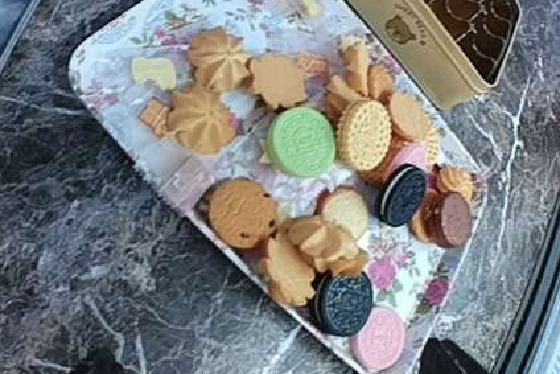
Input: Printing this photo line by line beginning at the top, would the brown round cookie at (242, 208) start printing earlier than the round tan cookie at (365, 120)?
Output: no
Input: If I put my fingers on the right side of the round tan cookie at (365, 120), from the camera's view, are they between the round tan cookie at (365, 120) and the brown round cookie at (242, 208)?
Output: no
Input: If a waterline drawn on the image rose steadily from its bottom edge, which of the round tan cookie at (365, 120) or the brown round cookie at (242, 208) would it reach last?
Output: the round tan cookie
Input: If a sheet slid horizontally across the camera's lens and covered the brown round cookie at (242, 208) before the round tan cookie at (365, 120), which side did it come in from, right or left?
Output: left
